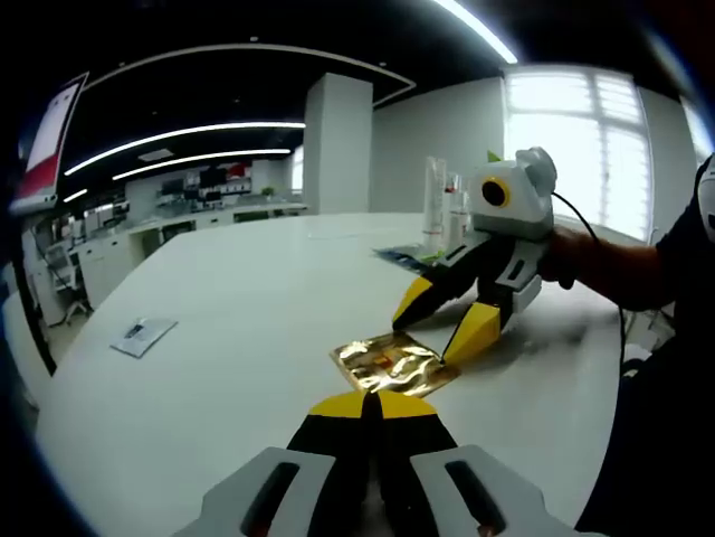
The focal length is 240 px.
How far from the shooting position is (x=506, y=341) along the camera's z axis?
168mm

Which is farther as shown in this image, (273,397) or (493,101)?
(493,101)

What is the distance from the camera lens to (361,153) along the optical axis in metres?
2.724

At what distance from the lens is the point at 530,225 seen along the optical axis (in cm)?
15.7

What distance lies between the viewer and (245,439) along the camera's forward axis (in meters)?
0.084

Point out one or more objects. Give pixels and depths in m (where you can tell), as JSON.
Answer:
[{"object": "small card", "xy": [143, 333]}, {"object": "flat blue-green packet", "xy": [400, 260], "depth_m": 0.369}, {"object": "white table", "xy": [245, 313], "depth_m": 0.199}, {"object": "crinkled gold sachet", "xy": [392, 366], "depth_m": 0.144}]

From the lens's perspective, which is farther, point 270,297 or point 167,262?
point 167,262

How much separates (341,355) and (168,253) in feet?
1.824

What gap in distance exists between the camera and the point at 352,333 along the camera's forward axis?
0.181 meters

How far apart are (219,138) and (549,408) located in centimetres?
605.5

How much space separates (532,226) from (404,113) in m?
3.893

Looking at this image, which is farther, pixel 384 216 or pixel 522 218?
pixel 384 216

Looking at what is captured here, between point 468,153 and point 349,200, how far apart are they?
1632 mm

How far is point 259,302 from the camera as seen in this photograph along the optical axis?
22.2 centimetres

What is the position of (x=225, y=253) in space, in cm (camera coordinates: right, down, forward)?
(-28.7, -5.7, 40.8)

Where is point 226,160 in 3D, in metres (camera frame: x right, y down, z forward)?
(-3.549, -3.021, 4.542)

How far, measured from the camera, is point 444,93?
7.751 feet

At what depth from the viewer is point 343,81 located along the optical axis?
7.250 ft
